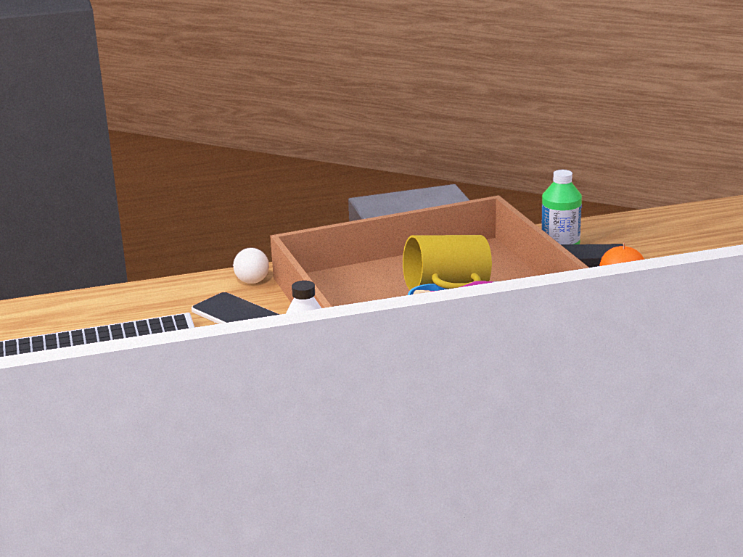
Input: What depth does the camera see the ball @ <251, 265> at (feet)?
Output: Around 6.7 feet.
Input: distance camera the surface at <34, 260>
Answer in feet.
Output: Around 9.4 feet.
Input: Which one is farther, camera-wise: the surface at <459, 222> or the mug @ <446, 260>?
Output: The surface at <459, 222>.
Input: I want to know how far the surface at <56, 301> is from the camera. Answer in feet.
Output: Around 6.7 feet.
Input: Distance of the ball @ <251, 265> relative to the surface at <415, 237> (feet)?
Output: Around 1.0 feet.
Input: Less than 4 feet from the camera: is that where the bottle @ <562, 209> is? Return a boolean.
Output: False
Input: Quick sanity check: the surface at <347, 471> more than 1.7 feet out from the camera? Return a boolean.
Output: True
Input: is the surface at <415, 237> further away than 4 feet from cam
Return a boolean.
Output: True
